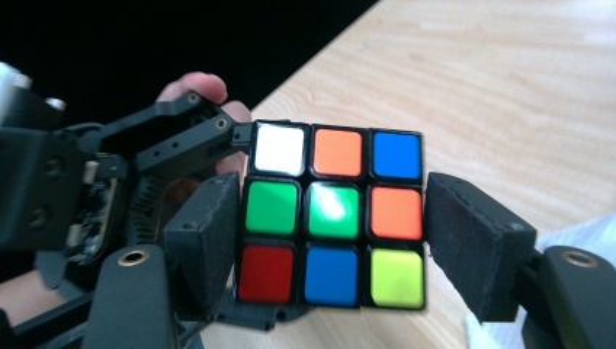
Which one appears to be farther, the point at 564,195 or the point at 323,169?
the point at 564,195

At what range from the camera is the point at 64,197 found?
11.9cm

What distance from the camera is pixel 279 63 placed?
1048mm

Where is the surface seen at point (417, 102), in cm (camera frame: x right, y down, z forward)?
(11.0, -7.2, 31.4)

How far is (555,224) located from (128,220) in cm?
23.6

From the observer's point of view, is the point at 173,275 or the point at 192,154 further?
the point at 192,154

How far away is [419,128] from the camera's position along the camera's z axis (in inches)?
11.48

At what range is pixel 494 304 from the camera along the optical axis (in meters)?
0.068

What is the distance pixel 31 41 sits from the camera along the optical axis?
0.731m

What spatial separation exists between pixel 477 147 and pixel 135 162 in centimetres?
23.8

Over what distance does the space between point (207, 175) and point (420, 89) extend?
0.812 ft

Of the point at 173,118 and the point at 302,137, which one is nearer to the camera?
the point at 302,137

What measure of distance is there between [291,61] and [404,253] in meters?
1.059

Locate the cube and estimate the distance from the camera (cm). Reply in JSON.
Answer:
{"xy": [334, 211], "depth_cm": 8.8}

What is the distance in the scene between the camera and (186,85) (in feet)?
0.490

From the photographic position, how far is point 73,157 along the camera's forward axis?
122 millimetres

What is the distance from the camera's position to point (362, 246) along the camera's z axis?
0.296 ft

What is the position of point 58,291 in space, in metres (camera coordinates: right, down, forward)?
(-0.103, 0.049, 0.130)
